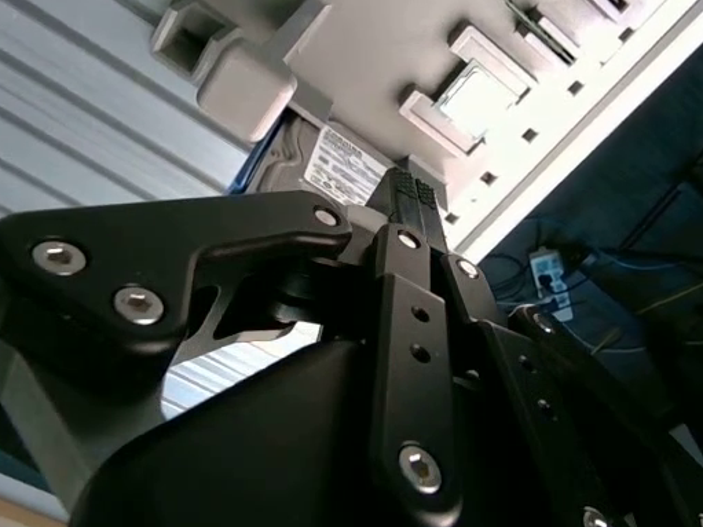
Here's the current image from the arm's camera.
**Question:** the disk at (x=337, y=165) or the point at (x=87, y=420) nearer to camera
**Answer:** The point at (x=87, y=420).

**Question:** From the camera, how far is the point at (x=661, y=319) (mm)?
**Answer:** 1423 mm.

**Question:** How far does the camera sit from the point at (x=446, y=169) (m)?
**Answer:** 0.362 m.

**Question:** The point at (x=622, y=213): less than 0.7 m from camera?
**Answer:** No.

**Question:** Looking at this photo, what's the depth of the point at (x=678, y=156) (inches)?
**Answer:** 45.4 in.

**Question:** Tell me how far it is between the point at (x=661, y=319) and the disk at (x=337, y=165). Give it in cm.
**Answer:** 141.7 cm.

